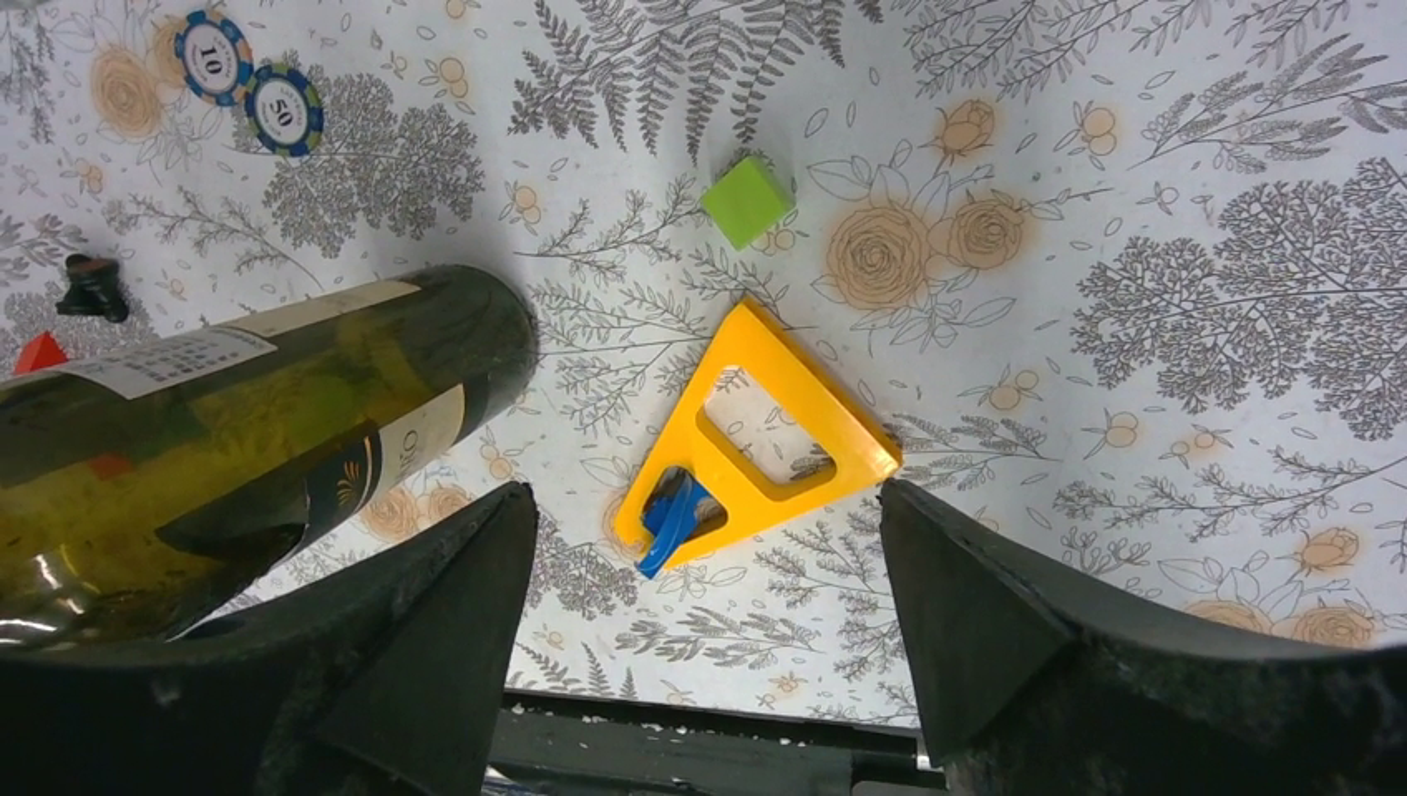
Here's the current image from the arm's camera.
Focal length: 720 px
Would a 6.9 cm slot accommodate the green cube near (x=745, y=203) widthwise?
Answer:
Yes
how far apart the yellow triangle near (x=749, y=344) and the green cube near (x=745, y=203)
(Unit: centimeters) Number only.
Answer:
5.7
I need to know which of the green cube near (x=745, y=203) and the bottle near (x=198, y=446) is farther from the camera.
Answer:
green cube
what depth is the yellow triangle near (x=749, y=344) at
(Unit: centimeters) Number only.
Answer:
29.6
